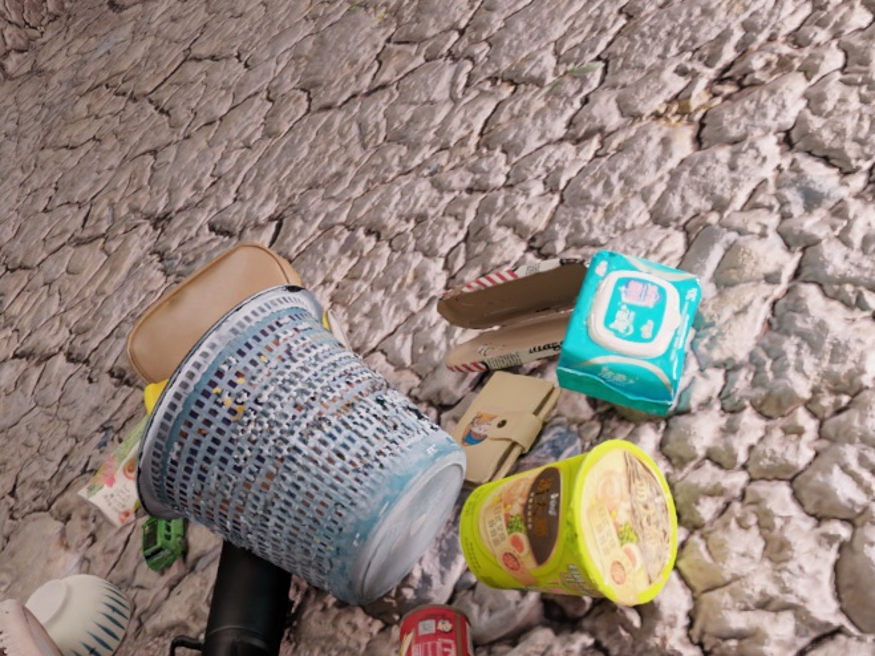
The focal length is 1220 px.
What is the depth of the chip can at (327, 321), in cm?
125.6
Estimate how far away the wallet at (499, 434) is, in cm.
103.4
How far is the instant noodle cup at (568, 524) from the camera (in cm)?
86.1
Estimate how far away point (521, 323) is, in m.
1.03
